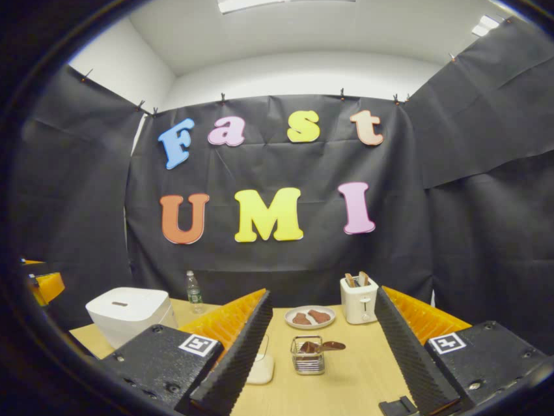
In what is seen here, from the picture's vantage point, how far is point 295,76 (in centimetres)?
149.0

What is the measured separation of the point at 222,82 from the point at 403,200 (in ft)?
6.716

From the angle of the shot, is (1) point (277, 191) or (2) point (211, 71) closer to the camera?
(1) point (277, 191)

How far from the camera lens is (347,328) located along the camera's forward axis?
58.1cm

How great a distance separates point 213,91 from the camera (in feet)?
5.554

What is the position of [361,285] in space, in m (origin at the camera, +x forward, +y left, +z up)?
(0.685, -0.305, -0.333)

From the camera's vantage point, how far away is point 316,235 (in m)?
1.044

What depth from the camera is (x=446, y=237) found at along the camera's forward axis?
0.803m

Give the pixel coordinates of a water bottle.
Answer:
[194, 291]

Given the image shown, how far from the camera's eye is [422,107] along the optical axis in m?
0.928

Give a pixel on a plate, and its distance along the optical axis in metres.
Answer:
(309, 317), 0.706 metres

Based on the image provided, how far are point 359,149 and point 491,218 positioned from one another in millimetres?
850

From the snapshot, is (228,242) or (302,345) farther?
(228,242)

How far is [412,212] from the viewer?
0.981 meters

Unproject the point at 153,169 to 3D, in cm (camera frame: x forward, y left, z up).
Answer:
(116.3, 82.5, 27.8)

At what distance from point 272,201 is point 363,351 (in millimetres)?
903

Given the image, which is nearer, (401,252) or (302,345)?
(302,345)

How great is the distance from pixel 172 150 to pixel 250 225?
0.764m

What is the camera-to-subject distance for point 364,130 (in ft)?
3.730
